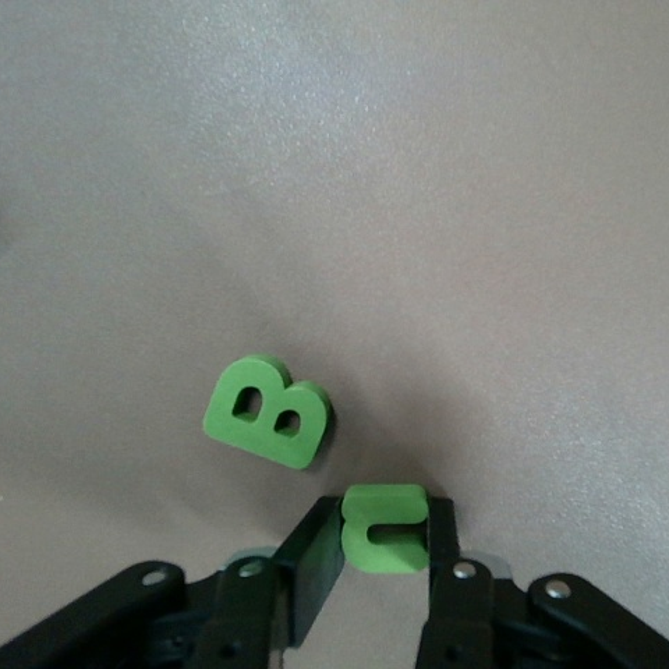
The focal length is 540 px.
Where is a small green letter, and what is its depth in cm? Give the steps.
Location: (383, 505)
Opposite edges: (384, 485), (384, 573)
Span in the image = 573 − 485 = 88 px
True span ≈ 2.4 cm
Depth = focal length × true span / span in the image = 540 × 2.4 / 88 = 14.7 cm
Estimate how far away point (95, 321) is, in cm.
14.7
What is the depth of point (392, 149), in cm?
14.6
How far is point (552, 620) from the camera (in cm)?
10.3
